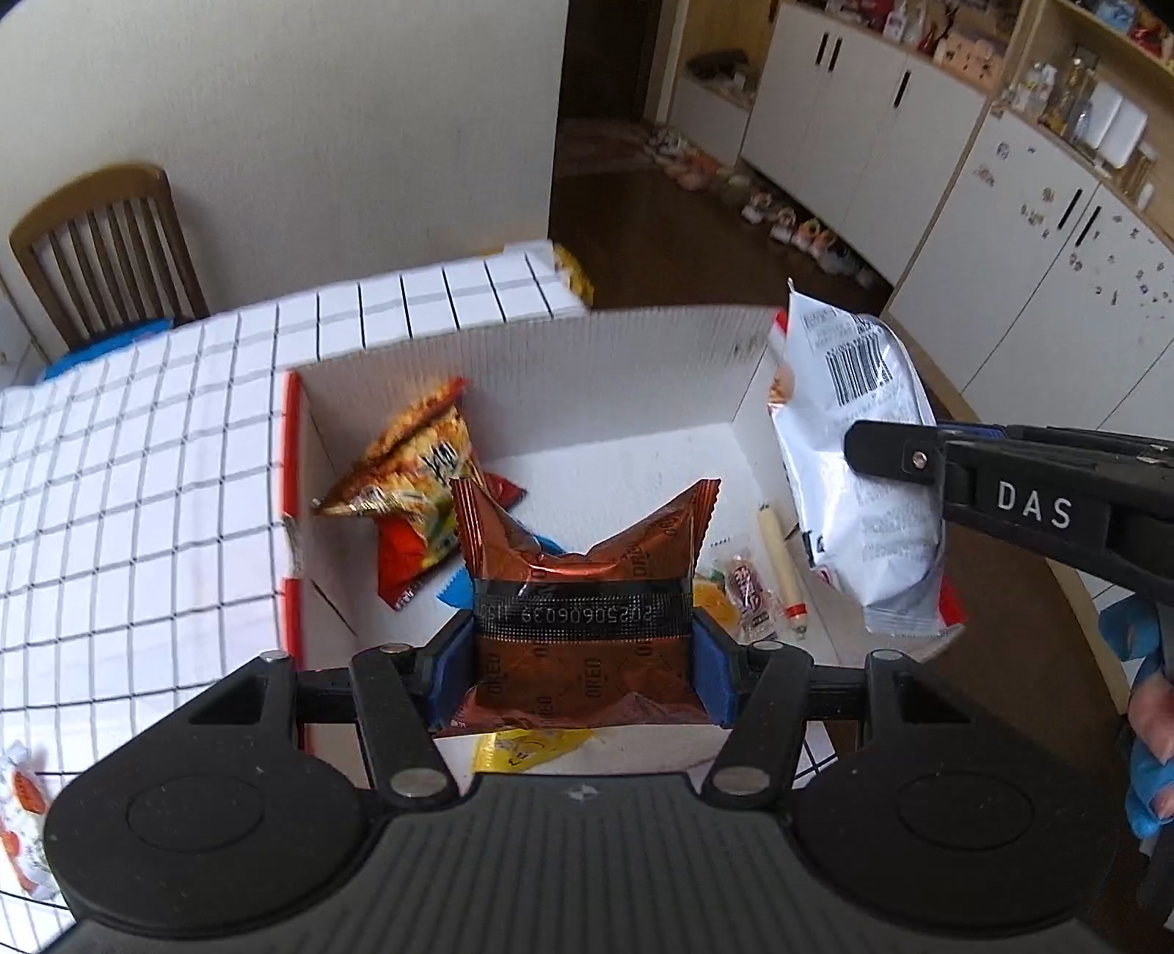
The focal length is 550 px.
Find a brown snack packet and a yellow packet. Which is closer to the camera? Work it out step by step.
Brown snack packet: at (585, 641), depth ≈ 11.5 cm
Yellow packet: at (511, 750), depth ≈ 21.3 cm
Comparison: 11.5 < 21.3
Closer: brown snack packet
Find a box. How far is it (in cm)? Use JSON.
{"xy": [605, 412], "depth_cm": 31.0}
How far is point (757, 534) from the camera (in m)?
0.310
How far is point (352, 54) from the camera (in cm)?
63.1
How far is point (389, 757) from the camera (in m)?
0.064
